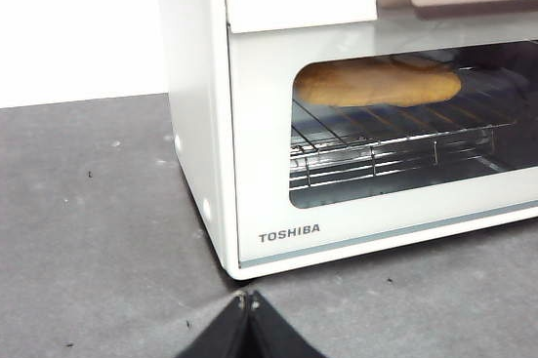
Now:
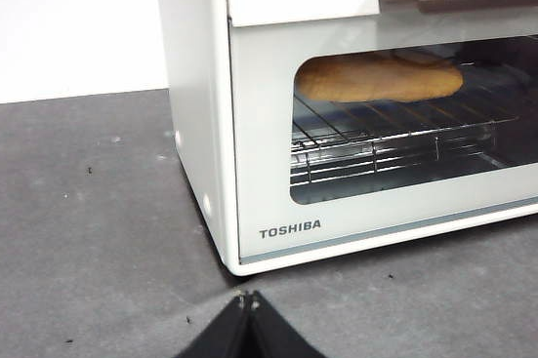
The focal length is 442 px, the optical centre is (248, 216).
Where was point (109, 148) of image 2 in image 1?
[109, 152]
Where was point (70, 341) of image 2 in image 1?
[70, 346]
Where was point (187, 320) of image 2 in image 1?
[187, 324]
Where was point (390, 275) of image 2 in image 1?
[389, 279]
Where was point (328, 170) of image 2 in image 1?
[327, 174]
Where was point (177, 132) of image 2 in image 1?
[176, 136]
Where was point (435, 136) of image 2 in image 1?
[434, 140]
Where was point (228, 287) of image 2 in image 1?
[228, 291]
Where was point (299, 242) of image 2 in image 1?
[298, 246]
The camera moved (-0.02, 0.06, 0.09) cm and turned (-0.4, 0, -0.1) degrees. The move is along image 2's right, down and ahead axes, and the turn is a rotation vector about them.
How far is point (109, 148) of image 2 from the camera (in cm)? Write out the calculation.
Same point in image 1: (109, 152)
Lens distortion: small
Corrected for the turn = (109, 152) rotated by (0.4, 0, 0.1) degrees = (109, 149)
Shift in y = 149 − 148 = 1 px, too small to triangulate
Depth by eye ≈ 51.4 cm
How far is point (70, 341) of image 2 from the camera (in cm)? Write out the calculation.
Same point in image 1: (70, 346)
Lens distortion: small
Corrected for the turn = (70, 346) rotated by (0.4, 0, 0.1) degrees = (70, 342)
Shift in y = 342 − 341 = 1 px, too small to triangulate
Depth by eye ≈ 27.1 cm
